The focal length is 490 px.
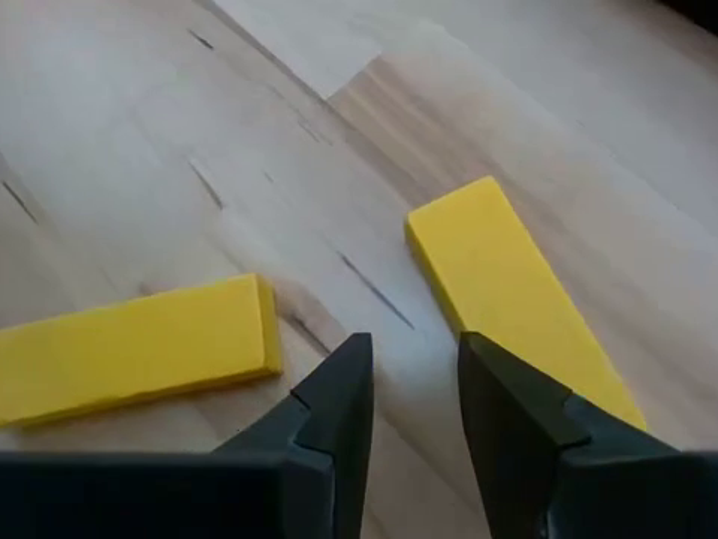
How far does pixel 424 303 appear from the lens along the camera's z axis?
0.132 m

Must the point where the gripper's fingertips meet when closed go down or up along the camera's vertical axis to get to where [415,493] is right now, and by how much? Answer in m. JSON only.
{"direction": "down", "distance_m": 0.036}

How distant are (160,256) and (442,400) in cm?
9.2

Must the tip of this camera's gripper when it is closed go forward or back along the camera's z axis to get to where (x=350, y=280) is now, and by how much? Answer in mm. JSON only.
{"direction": "forward", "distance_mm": 28}

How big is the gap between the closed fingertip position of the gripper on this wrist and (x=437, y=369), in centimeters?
2.1

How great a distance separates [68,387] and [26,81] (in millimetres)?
118

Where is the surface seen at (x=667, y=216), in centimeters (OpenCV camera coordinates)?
(8.5, -1.5, 13.1)

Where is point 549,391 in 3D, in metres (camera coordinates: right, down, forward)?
(0.030, 0.019, 0.075)

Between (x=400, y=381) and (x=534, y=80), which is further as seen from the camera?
(x=534, y=80)

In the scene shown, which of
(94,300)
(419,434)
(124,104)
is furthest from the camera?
(124,104)

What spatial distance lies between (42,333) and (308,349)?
0.072 m

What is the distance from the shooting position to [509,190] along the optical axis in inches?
5.46

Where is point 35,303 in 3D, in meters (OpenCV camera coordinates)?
(-0.098, 0.010, 0.147)

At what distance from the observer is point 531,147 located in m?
0.142

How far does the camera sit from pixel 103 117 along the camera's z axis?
165 mm

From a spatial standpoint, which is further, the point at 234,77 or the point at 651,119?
the point at 234,77

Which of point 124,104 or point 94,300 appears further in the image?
point 124,104

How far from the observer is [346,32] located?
163 mm

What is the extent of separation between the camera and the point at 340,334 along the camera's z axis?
5.22 inches

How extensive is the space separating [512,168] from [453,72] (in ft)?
0.124

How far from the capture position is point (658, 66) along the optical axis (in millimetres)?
144

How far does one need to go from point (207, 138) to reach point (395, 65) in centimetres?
6.5

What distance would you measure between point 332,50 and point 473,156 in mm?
61

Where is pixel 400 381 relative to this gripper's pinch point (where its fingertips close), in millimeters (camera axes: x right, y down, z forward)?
(-1, 10, 18)

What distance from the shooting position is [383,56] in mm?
158

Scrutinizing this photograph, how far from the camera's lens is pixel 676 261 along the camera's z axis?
127mm

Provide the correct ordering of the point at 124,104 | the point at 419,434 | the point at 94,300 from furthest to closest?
the point at 124,104
the point at 94,300
the point at 419,434
